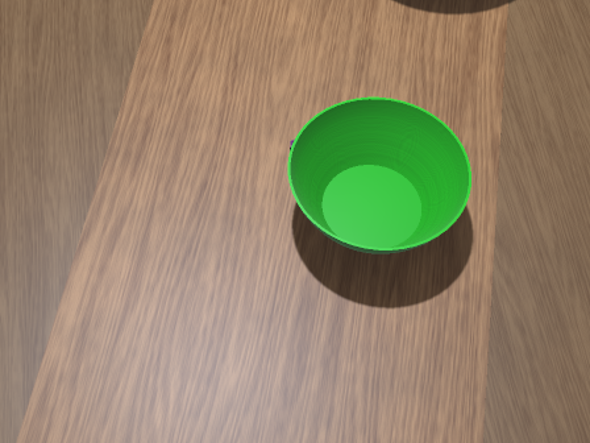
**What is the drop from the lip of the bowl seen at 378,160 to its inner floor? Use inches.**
2 in

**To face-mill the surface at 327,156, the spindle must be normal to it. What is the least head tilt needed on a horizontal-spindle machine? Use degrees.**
31 degrees

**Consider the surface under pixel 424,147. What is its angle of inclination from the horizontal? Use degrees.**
61 degrees

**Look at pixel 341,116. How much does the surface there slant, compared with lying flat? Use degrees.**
67 degrees

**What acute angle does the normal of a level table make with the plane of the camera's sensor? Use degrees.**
59 degrees

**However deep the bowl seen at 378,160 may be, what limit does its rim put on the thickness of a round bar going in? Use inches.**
5 in

